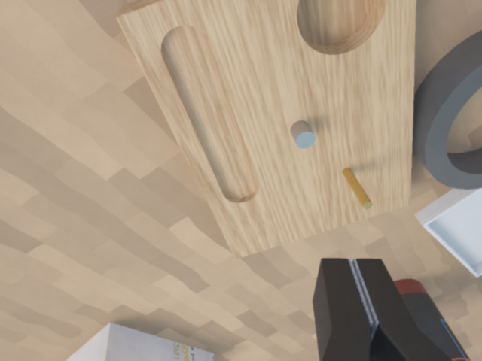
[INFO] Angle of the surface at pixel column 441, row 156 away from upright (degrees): 90
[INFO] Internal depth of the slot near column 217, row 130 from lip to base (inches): 0.2
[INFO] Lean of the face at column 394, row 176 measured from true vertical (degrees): 90
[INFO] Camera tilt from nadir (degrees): 40
